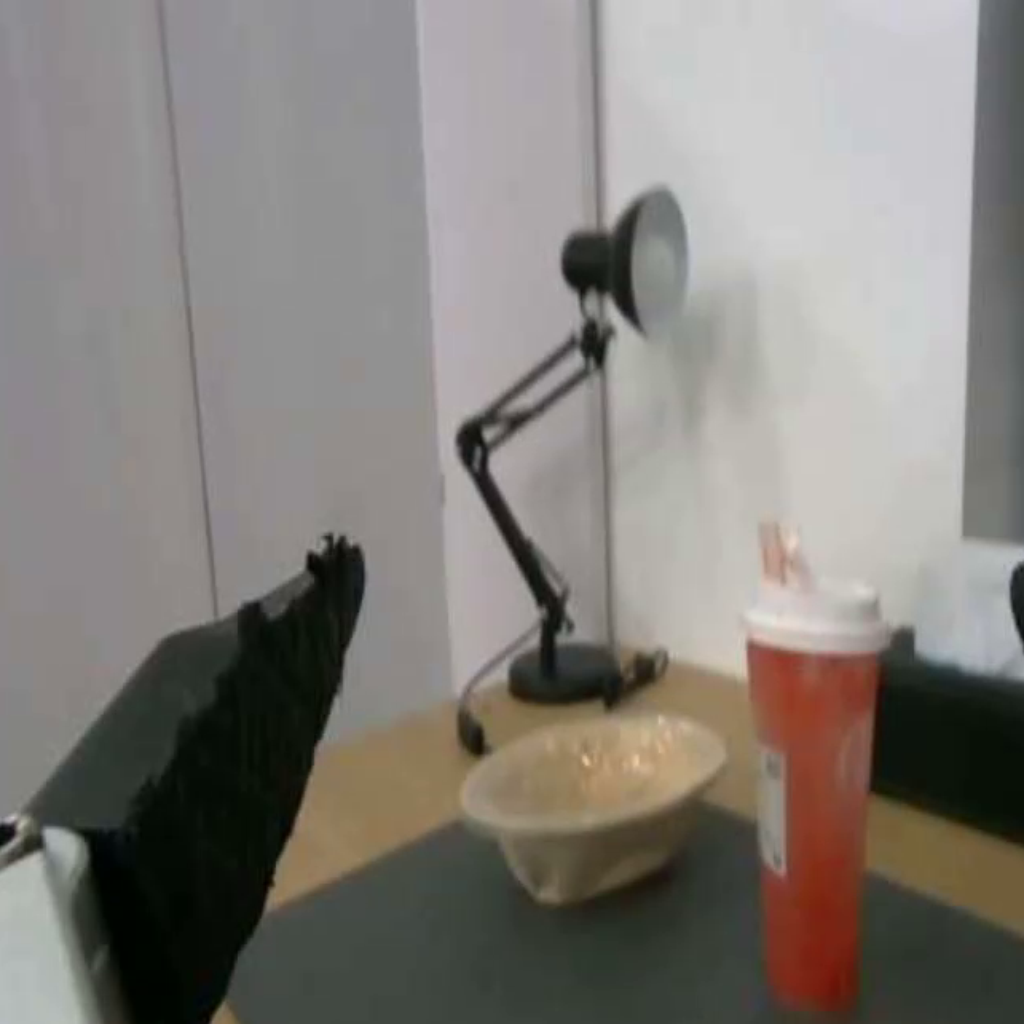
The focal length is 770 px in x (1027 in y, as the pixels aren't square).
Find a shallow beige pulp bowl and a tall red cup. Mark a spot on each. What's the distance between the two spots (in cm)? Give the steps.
Shallow beige pulp bowl: at (590, 839), depth ≈ 53.3 cm
Tall red cup: at (814, 640), depth ≈ 41.7 cm
Offset in the image plane ≈ 16.7 cm
Depth offset = 53.3 - 41.7 = 11.6 cm
Total distance = √(offset in the image plane² + depth offset²) = √(16.7² + 11.6²) = 20.3 cm
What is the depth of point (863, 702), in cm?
42.9
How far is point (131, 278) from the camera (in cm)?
105.3
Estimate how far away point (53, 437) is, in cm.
100.8
